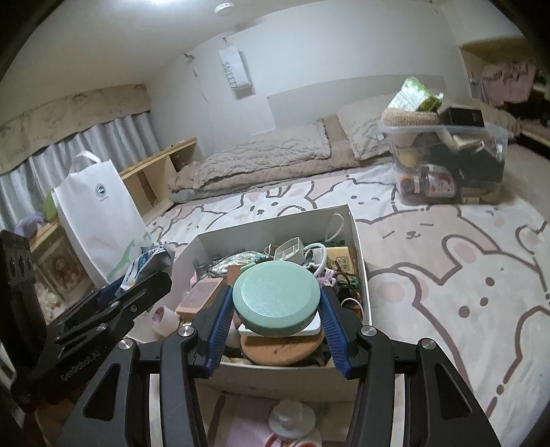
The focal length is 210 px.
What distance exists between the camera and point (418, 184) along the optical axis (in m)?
0.435

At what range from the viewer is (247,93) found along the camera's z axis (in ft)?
3.541

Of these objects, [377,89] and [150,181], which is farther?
[150,181]

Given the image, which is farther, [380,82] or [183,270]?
[380,82]

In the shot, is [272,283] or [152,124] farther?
[152,124]

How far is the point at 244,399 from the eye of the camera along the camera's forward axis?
20.8cm

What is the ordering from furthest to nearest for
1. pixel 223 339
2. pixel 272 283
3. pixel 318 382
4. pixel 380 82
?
pixel 380 82
pixel 318 382
pixel 272 283
pixel 223 339

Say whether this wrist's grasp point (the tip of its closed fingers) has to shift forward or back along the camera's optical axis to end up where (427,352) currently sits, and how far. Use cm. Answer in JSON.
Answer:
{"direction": "back", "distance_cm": 7.4}

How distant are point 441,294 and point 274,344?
0.255 meters

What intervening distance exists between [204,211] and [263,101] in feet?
2.601

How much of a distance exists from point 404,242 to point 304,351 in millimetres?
309

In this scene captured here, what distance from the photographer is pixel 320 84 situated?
97.2 cm

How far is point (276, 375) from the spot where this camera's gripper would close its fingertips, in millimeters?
76

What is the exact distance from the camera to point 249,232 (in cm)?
39.2

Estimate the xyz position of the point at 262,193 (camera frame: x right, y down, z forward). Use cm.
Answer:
(-5.5, -16.5, 80.1)

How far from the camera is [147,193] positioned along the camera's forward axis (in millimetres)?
1164

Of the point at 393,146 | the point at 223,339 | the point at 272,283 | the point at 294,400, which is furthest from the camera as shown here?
the point at 393,146

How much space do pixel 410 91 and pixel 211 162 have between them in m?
0.887

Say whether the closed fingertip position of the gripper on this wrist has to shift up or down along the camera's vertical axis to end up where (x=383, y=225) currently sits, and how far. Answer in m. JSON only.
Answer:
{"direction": "up", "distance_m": 0.062}

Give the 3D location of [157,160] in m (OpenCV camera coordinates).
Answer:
(-0.645, -0.410, 0.958)

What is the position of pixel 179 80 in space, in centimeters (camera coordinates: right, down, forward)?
(-66.6, -107.0, 104.6)

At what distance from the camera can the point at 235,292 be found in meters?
0.111

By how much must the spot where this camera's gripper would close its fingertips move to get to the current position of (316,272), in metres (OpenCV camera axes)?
(0.051, 0.011, 0.145)

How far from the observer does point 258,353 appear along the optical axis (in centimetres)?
18.9

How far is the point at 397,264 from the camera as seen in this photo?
12.94 inches

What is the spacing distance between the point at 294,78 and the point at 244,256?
115.2 centimetres

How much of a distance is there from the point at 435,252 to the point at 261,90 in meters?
1.237
